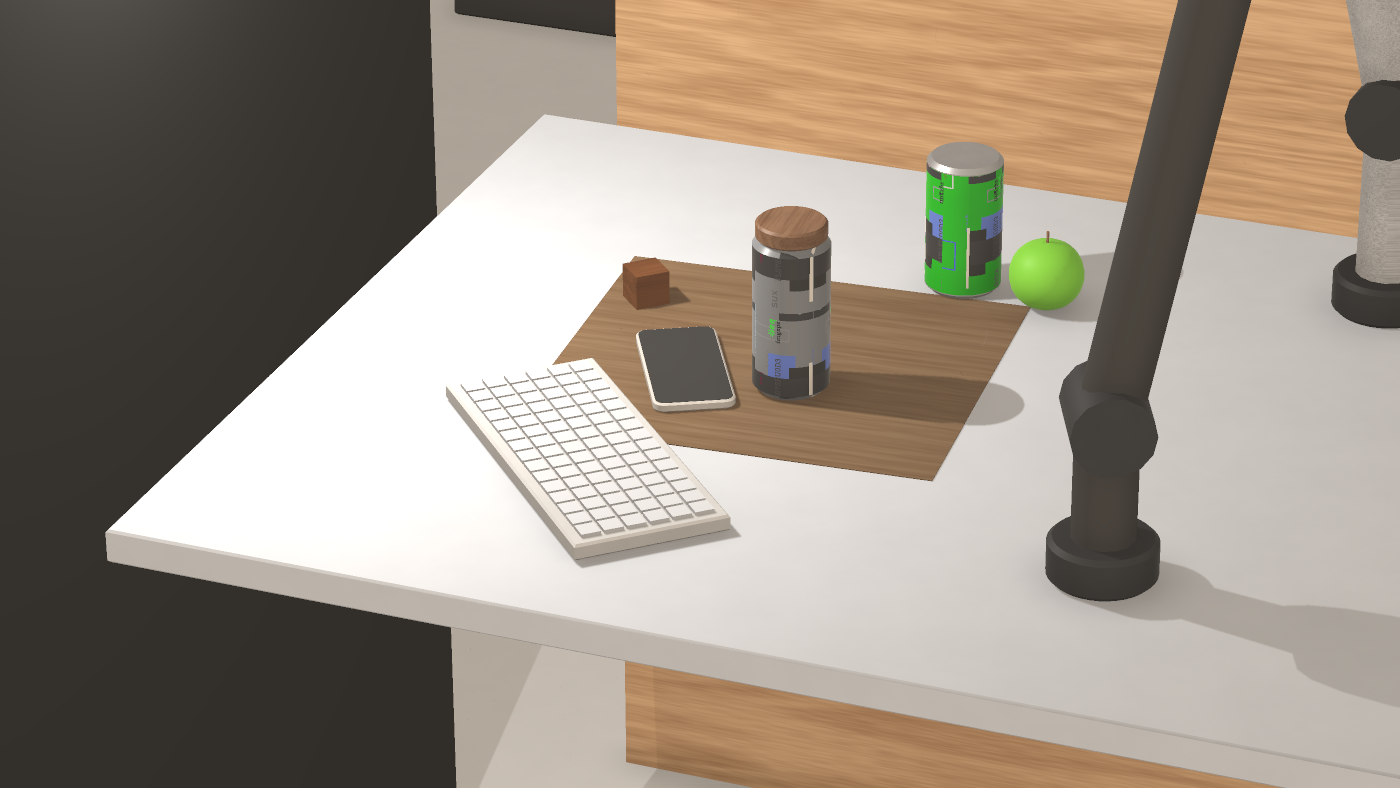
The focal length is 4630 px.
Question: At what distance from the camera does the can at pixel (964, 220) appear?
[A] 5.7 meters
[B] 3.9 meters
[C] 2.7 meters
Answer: B

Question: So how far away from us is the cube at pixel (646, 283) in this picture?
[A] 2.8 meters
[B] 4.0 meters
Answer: B

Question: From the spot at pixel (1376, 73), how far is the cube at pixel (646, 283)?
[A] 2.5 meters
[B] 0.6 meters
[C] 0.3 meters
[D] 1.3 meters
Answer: B

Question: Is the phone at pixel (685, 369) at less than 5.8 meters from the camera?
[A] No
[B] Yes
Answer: B

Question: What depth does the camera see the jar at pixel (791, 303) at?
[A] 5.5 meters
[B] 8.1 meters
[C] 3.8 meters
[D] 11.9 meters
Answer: C

